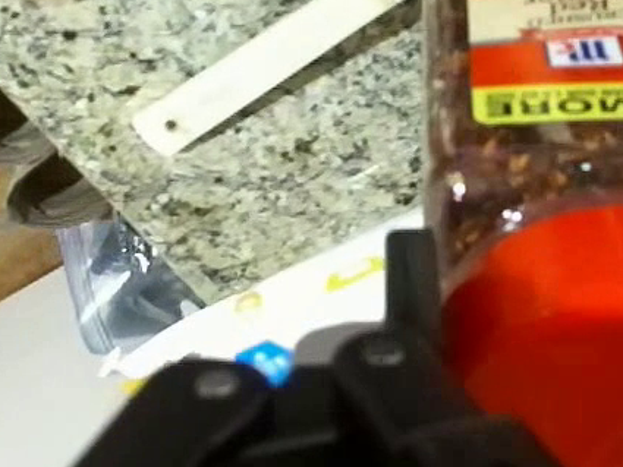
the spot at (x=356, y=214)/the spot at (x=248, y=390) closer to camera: spot at (x=248, y=390)
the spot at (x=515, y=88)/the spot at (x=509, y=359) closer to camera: spot at (x=509, y=359)
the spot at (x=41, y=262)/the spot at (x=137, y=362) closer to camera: spot at (x=137, y=362)
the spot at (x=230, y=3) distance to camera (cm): 51.2
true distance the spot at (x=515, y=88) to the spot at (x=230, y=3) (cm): 36.2
